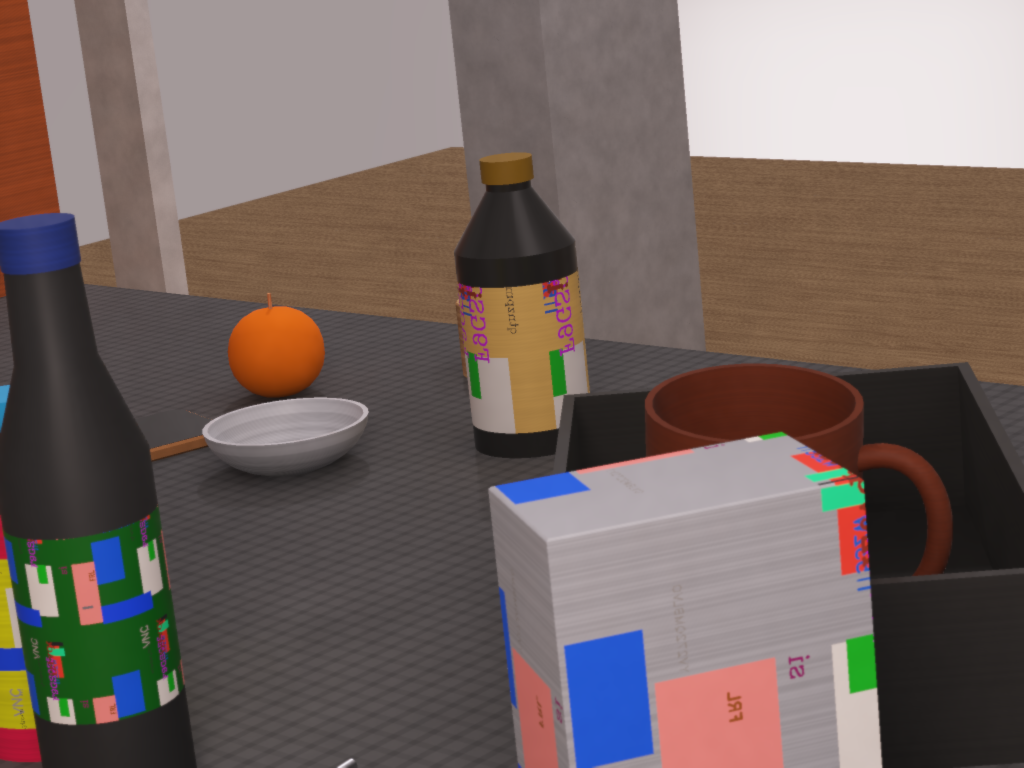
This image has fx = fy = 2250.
between the spot at pixel [390, 314] and the bottle at [519, 313] which is further from camera
The spot at pixel [390, 314]
What is the depth value of the spot at pixel [27, 617]? Round it.
0.9 m
If you measured from the camera, would the spot at pixel [778, 529] or the bowl at [287, 428] be closer?
The spot at pixel [778, 529]
In this picture, how far from the camera is the spot at pixel [518, 356]? Round it.
1.3 m
Q: distance between the bowl at [287, 428] and the bottle at [519, 313]? Round it.
0.2 m
What distance separates the spot at pixel [511, 677] from the camera? Round it.
0.7 m
How far is the spot at pixel [801, 680] from where the picture was taken? Round it.
0.7 m
What's the camera depth reading for the spot at pixel [482, 331]? Round it.
1.3 m
